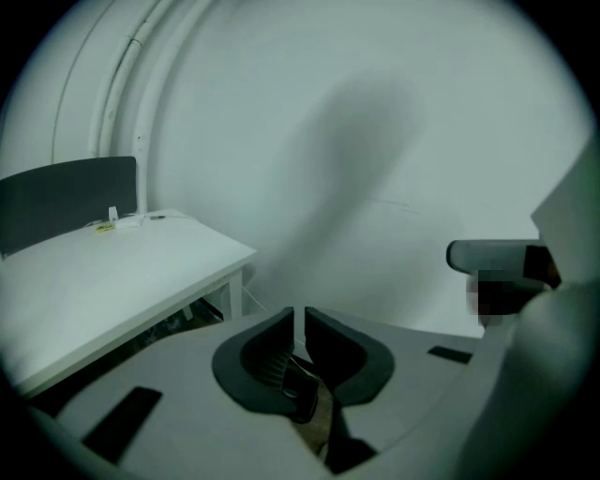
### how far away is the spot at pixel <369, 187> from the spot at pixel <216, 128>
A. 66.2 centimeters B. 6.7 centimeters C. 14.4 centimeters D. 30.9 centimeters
A

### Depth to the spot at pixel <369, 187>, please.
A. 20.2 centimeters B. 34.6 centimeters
B

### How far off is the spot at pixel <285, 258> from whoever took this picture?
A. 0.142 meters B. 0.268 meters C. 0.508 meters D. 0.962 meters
C

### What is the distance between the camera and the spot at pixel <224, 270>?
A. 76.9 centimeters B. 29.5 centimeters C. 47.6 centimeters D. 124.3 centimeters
B

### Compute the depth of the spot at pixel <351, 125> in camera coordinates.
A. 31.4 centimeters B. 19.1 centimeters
A

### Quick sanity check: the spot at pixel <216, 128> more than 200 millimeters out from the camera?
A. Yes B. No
A

